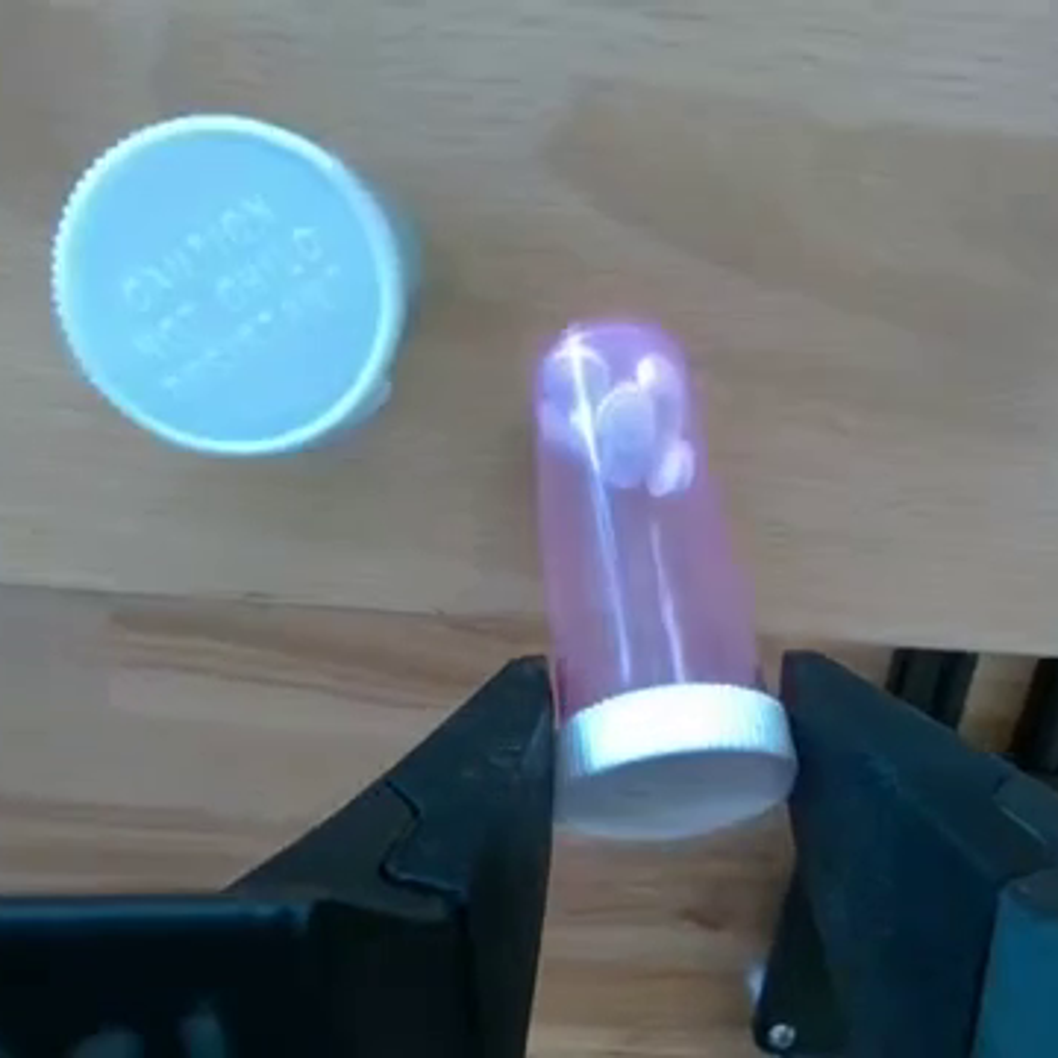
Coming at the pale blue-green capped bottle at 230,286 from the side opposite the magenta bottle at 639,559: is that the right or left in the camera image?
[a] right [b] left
[b] left
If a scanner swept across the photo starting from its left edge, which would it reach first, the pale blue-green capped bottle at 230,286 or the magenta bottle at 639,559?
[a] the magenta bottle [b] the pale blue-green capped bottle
[b] the pale blue-green capped bottle
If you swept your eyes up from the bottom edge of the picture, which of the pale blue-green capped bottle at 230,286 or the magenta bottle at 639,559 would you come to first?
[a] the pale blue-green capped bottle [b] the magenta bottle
[b] the magenta bottle
